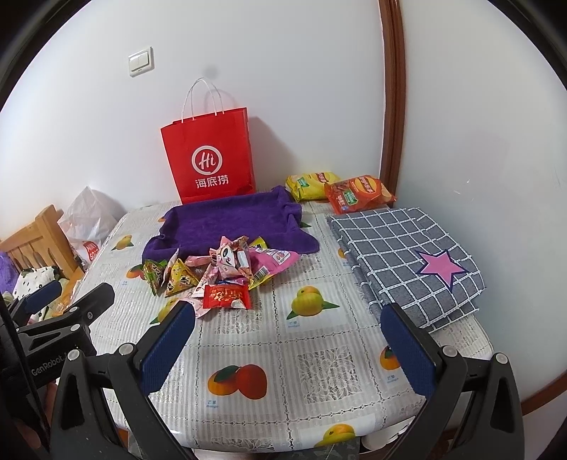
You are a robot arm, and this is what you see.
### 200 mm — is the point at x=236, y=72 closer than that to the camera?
no

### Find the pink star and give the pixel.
x=441, y=268

